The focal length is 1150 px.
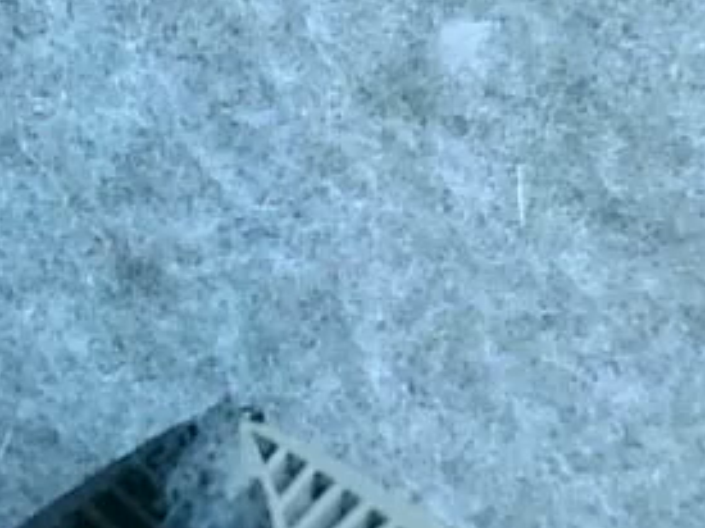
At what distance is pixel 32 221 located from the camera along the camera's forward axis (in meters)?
0.13

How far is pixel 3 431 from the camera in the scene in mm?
126

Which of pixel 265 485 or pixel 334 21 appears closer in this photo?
pixel 265 485

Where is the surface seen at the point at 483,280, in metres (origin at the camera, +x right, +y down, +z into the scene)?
(0.015, 0.002, 0.134)

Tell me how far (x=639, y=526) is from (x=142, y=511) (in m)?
0.06

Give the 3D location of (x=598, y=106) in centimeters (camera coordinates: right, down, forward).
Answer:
(2.9, -1.8, 13.7)

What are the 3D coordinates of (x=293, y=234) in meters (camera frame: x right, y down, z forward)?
(-0.007, -0.003, 0.132)

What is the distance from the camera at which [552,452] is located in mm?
134

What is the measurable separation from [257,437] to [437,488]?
25 millimetres

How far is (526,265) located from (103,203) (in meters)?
0.05

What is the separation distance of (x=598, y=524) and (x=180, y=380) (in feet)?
0.17

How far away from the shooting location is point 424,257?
0.438ft

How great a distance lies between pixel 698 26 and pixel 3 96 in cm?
8.2

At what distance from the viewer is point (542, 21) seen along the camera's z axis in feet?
0.45

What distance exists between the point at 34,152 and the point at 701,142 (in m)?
0.08

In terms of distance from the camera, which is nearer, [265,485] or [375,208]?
[265,485]

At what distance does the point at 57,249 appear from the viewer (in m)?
0.13

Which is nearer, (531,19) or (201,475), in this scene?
(201,475)

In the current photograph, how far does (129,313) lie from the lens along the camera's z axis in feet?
0.42

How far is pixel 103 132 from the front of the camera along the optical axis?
130mm

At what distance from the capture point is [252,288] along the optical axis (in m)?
0.13
